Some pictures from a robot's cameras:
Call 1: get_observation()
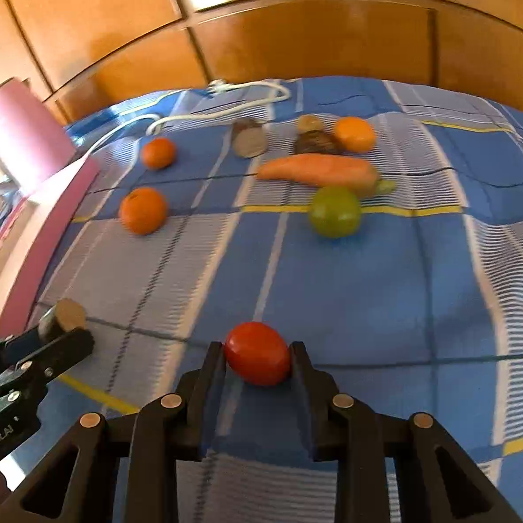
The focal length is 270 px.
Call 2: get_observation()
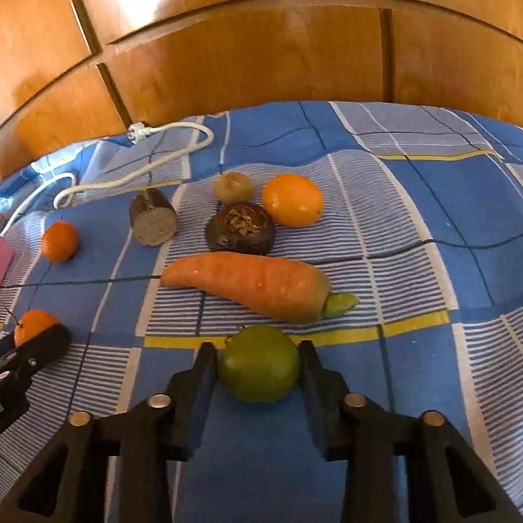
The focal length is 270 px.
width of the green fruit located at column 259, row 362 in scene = 1.3 inches.
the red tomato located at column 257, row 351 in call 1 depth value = 4.2 inches.
